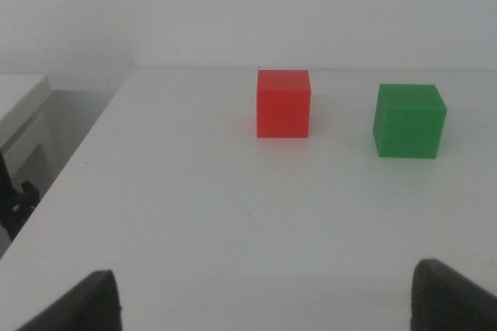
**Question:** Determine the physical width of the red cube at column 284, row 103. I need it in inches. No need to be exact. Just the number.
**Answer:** 2

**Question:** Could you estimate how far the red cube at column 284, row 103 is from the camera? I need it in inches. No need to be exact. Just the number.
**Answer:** 18

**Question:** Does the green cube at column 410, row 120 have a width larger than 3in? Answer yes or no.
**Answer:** no

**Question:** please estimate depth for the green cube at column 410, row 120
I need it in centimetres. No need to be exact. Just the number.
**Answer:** 41

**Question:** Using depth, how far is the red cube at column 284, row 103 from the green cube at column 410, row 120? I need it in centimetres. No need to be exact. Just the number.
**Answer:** 12

